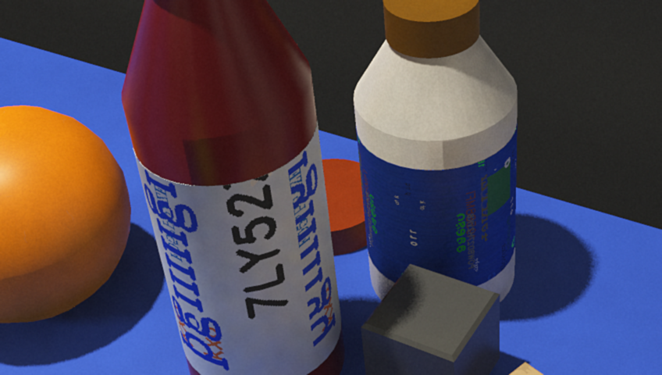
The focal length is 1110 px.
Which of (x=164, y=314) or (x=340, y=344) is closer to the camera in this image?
(x=340, y=344)

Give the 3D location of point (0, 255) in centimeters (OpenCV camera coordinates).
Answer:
(-11.0, 2.3, 37.2)

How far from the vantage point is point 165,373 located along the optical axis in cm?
39.2

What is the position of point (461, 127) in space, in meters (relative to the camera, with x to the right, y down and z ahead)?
(0.041, -0.019, 0.348)

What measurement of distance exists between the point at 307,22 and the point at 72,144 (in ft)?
0.98

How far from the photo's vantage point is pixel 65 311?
0.41m

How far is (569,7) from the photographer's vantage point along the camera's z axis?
56.2 centimetres

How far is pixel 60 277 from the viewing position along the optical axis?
15.09 inches

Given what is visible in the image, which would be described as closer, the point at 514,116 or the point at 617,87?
the point at 514,116

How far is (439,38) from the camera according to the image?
339mm

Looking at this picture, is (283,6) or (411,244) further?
(283,6)

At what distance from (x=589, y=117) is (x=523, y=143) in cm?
4.7

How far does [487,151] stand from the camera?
35.6 centimetres

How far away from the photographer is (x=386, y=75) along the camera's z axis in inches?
13.93

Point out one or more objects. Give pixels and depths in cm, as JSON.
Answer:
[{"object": "block", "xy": [432, 327], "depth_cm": 35.2}]

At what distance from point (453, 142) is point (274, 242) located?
0.07 m

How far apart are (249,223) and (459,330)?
0.258 ft

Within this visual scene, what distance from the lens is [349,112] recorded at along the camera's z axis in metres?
0.69
